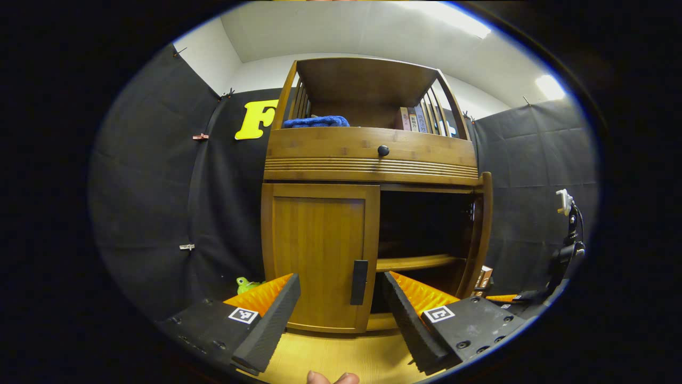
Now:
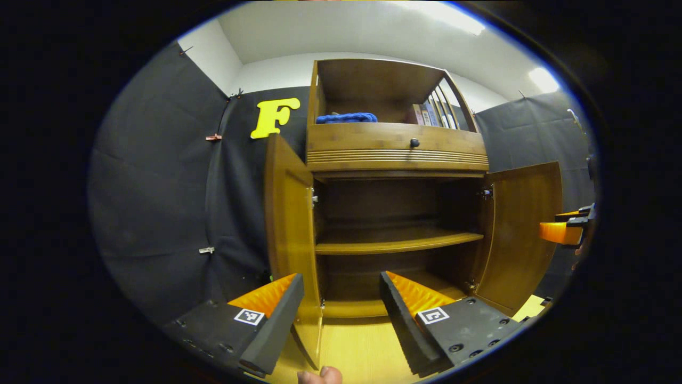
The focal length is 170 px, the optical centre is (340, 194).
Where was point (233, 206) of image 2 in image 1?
[214, 206]
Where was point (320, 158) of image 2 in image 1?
[277, 165]
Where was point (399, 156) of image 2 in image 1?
[365, 166]
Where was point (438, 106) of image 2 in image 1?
[429, 110]
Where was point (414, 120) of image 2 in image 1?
[400, 125]
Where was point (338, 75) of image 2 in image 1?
[321, 75]
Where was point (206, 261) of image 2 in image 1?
[186, 258]
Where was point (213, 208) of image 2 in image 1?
[196, 207]
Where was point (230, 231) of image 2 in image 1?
[211, 230]
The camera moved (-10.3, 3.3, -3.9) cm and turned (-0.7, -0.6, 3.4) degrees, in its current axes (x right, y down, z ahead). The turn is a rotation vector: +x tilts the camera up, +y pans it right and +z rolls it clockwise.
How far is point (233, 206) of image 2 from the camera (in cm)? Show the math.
Match in image 1: (214, 206)
Lens distortion: too large to triangulate
Estimated depth ~ 83.6 cm
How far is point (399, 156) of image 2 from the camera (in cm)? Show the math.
Match in image 1: (365, 166)
Lens distortion: too large to triangulate
Estimated depth ~ 42.7 cm
